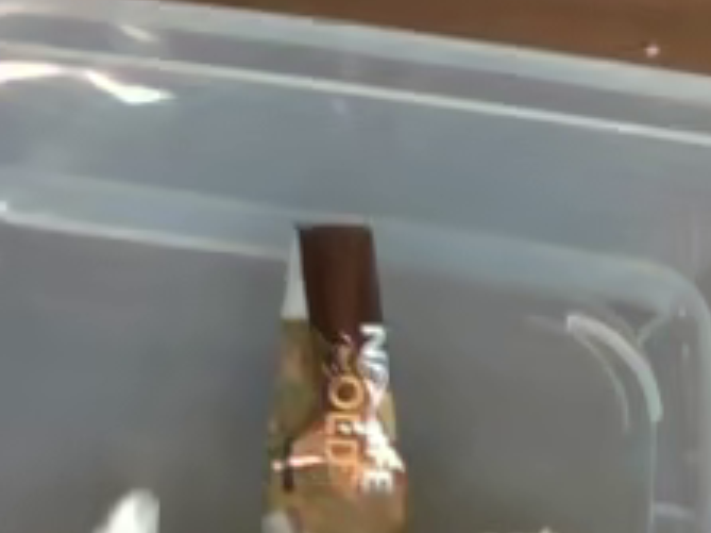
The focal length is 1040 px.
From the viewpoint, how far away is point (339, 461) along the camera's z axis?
10.50 inches

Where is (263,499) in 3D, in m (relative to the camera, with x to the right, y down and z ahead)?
(-0.025, 0.065, 0.289)

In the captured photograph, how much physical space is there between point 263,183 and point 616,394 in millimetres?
119

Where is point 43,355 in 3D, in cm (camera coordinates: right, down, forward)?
(-9.1, 2.6, 30.7)

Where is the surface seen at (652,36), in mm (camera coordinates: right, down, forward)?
(103, -79, 355)

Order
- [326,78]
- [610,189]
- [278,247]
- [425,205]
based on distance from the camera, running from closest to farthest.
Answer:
[326,78] < [610,189] < [425,205] < [278,247]

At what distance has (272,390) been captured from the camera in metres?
0.280

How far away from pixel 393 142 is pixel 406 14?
4.43 inches

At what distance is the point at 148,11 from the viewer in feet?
0.814

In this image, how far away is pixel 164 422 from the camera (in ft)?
0.979

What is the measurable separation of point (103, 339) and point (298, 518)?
3.41 inches

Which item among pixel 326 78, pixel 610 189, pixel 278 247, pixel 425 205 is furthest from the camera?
pixel 278 247

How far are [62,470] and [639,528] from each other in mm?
162

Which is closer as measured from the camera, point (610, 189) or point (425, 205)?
point (610, 189)

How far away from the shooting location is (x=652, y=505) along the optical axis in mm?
284

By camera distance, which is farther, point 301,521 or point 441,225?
point 441,225

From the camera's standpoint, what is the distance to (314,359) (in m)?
0.274

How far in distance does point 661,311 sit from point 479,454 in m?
0.069

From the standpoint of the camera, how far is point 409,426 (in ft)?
0.970

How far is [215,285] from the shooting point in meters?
0.315

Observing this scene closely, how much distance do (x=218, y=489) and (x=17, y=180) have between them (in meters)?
0.113

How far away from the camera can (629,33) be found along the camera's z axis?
0.356 m

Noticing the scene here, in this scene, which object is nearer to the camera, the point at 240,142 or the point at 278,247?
the point at 240,142
